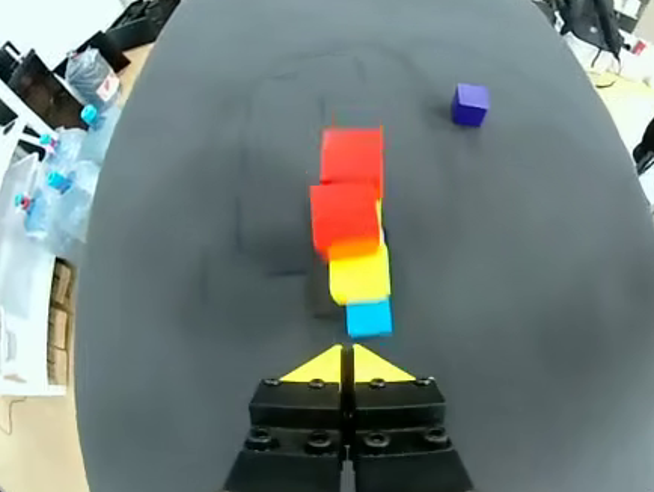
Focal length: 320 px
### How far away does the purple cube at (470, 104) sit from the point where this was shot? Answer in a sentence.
The purple cube at (470, 104) lies at roughly 27.4 centimetres from the camera.

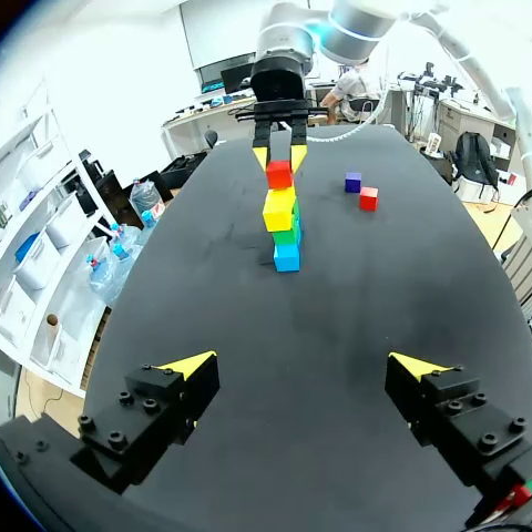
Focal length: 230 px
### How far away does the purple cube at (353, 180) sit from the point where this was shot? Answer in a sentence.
The purple cube at (353, 180) lies at roughly 41.8 centimetres from the camera.

